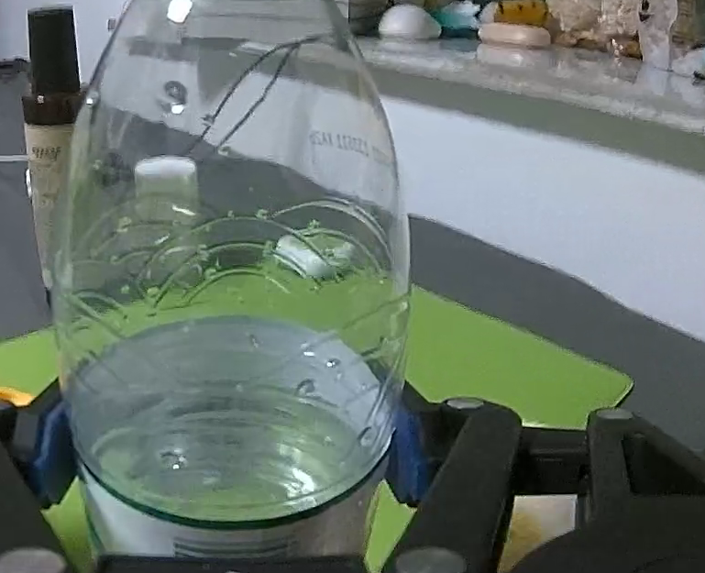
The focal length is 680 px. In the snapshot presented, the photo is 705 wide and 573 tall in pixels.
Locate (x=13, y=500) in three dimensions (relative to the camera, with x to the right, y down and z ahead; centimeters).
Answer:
(-4.0, 2.8, 7.4)

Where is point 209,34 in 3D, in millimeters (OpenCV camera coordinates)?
(-19, -35, 88)

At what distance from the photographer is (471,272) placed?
1.728 ft

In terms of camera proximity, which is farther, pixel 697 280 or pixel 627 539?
pixel 697 280

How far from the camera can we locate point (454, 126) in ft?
1.972

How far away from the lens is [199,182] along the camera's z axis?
3.53 inches

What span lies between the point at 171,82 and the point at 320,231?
3.0 cm

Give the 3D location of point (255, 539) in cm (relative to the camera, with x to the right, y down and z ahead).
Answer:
(-1.5, 4.2, 10.7)

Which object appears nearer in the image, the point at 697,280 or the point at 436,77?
the point at 697,280

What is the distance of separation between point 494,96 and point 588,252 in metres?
0.153

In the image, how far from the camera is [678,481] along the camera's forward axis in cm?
8.4

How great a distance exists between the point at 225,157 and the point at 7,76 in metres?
1.456

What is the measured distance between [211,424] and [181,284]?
2.2 centimetres

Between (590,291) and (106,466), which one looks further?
(590,291)

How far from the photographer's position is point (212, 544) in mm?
106

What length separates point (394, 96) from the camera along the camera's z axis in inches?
25.46

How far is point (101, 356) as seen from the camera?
0.324 feet

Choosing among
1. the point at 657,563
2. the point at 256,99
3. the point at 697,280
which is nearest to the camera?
the point at 657,563

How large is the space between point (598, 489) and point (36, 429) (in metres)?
0.089

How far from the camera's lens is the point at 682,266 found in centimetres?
46.8

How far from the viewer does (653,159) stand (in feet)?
1.522

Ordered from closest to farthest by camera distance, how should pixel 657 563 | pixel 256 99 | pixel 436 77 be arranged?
1. pixel 657 563
2. pixel 256 99
3. pixel 436 77

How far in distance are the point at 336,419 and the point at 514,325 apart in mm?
365
